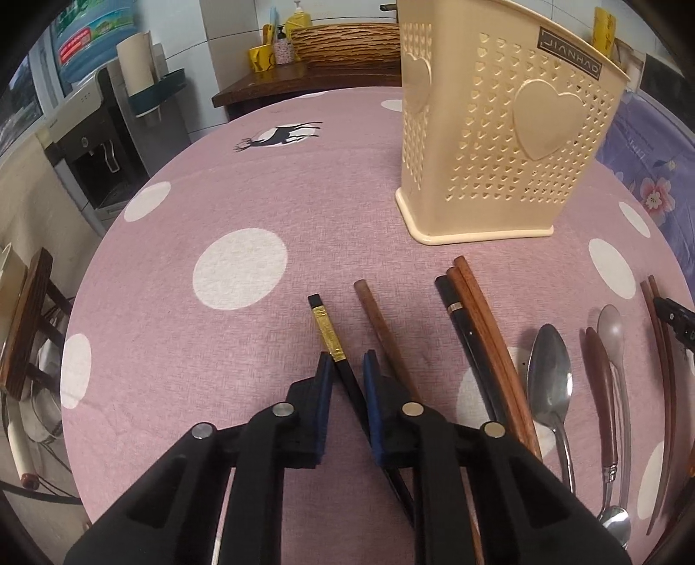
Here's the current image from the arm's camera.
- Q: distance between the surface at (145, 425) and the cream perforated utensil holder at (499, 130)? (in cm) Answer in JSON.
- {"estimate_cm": 25.1}
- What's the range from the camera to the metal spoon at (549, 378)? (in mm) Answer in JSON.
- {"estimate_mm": 99}
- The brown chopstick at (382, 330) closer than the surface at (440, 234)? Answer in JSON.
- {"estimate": true}
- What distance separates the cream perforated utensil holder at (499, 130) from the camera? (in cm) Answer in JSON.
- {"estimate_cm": 9.7}
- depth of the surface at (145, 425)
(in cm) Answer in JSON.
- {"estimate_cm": 10.9}
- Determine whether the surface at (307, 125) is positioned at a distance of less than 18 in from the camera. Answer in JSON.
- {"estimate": true}
